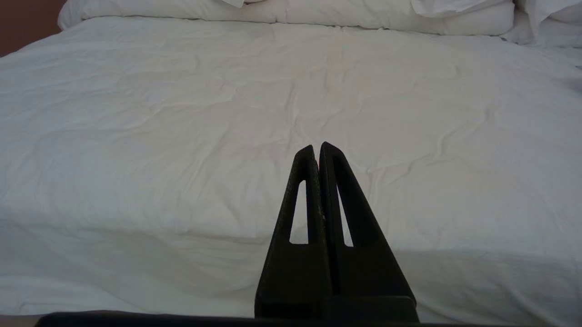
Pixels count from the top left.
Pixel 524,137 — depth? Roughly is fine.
62 centimeters.
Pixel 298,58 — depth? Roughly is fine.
88 centimeters.
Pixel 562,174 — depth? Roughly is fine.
53 centimeters.
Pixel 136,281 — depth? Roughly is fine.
52 centimeters.
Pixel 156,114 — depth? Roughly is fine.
61 centimeters.
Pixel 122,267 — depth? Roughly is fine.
50 centimeters.
